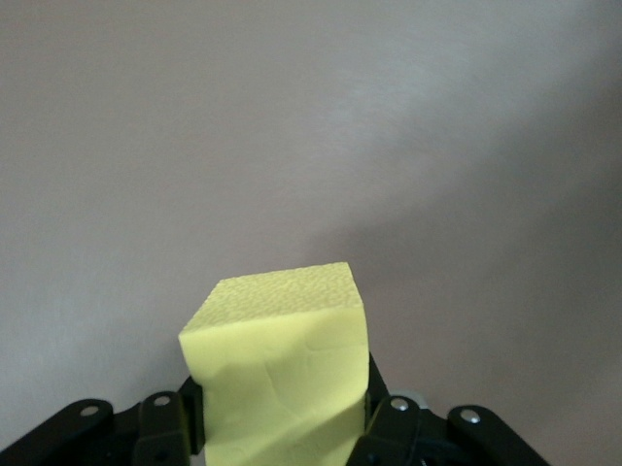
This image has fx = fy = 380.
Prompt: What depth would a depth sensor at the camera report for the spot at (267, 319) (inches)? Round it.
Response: 5 inches

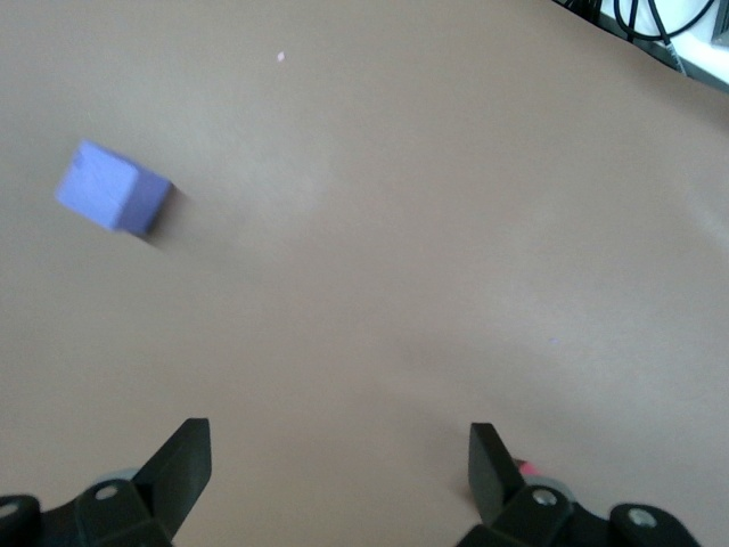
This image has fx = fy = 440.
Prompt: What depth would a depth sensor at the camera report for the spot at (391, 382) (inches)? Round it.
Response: 18 inches

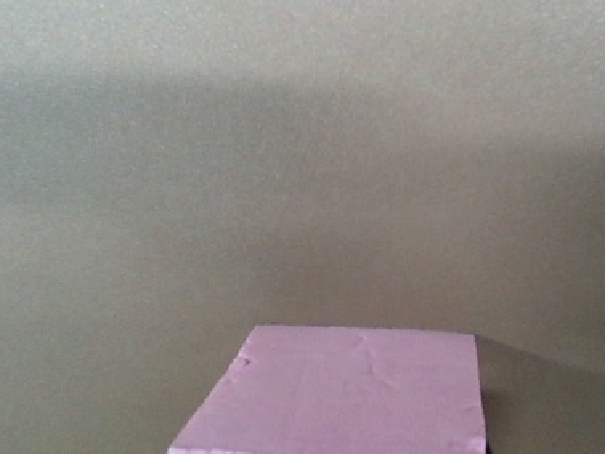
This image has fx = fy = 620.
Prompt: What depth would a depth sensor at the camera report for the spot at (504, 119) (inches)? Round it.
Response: 6 inches

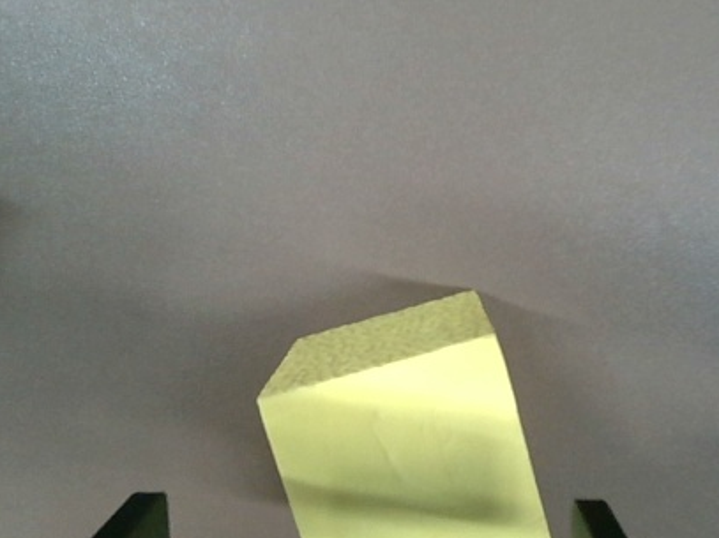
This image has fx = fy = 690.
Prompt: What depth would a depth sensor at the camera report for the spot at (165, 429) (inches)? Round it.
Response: 9 inches

